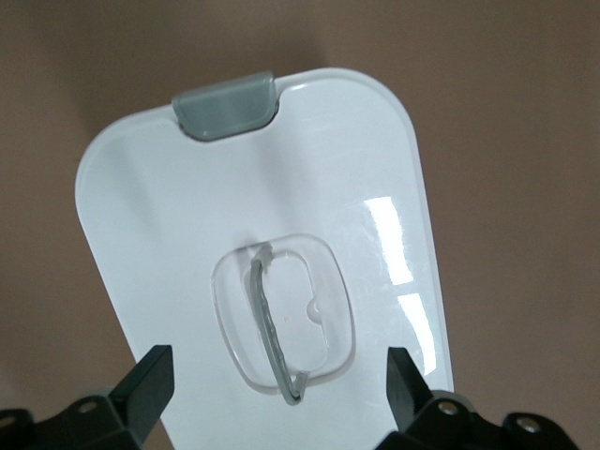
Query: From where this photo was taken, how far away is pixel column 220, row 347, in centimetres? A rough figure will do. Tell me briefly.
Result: The distance from the camera to pixel column 220, row 347 is 27 centimetres.
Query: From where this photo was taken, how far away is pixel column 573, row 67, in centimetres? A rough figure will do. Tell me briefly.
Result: The distance from the camera to pixel column 573, row 67 is 39 centimetres.
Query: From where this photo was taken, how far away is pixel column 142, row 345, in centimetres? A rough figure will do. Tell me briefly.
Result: The distance from the camera to pixel column 142, row 345 is 27 centimetres.
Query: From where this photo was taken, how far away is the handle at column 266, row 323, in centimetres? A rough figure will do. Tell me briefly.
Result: The distance from the camera to the handle at column 266, row 323 is 26 centimetres.
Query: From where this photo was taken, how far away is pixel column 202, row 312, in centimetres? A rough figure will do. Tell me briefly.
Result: The distance from the camera to pixel column 202, row 312 is 26 centimetres.
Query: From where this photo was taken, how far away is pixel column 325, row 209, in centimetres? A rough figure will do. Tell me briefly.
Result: The distance from the camera to pixel column 325, row 209 is 25 centimetres.
